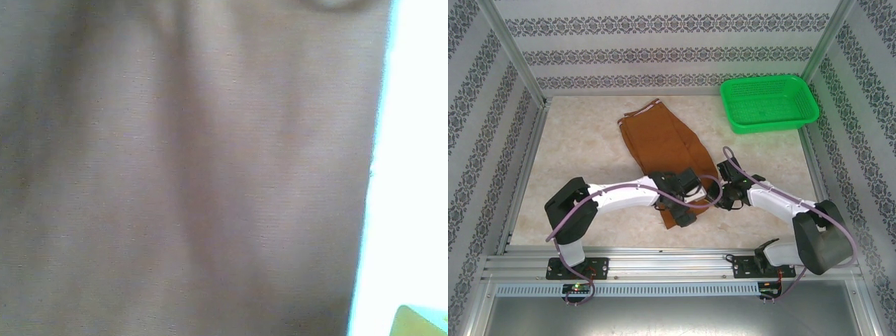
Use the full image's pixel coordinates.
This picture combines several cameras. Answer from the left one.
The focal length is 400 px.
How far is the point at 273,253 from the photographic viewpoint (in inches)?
5.37

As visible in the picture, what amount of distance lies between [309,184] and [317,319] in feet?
0.16

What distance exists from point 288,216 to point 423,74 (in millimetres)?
62

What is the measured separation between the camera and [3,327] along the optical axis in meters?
0.14

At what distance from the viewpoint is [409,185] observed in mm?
136

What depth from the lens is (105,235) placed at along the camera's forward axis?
0.13 m

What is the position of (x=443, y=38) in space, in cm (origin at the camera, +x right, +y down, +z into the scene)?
(6.9, -4.1, 13.2)

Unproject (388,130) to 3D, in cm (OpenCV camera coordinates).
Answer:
(5.3, -1.2, 13.4)

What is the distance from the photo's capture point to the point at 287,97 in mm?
132

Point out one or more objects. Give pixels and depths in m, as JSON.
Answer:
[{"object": "long pants", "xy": [126, 163], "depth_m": 0.131}]

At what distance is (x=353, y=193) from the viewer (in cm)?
13.5

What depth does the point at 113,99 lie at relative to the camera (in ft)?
0.42

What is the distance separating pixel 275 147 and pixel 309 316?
0.06 m

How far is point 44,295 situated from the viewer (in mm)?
135

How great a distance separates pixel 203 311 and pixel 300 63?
9.0 cm
